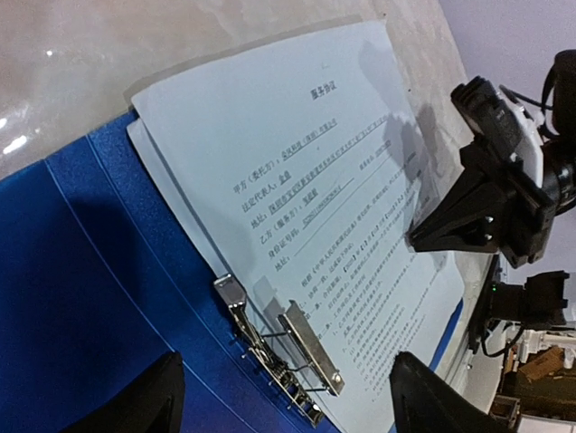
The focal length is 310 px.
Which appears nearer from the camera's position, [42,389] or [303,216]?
[42,389]

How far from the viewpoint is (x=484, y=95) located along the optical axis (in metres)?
0.142

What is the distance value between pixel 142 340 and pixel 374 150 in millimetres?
184

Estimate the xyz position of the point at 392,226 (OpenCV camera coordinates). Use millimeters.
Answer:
(79, 8, 223)

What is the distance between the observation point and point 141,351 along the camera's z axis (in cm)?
10.6

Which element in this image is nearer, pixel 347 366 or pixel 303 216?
pixel 303 216

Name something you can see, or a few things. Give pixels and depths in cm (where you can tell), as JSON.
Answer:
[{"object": "clip", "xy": [297, 348]}, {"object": "files", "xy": [297, 162], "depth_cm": 16.0}, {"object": "folder", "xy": [80, 298], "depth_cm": 9.2}]

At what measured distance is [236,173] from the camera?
0.136 m

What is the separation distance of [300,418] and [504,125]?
0.211 meters

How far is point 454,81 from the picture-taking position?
1.242 ft

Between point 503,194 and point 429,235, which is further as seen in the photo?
point 429,235

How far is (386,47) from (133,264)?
262 millimetres

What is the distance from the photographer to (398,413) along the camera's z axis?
0.274ft

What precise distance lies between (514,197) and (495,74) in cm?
39.8

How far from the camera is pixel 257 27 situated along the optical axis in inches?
5.88

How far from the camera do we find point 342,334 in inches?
7.16

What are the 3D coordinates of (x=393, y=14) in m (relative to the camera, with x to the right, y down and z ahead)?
(0.113, -0.215, 0.267)

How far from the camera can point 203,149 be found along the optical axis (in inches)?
4.89
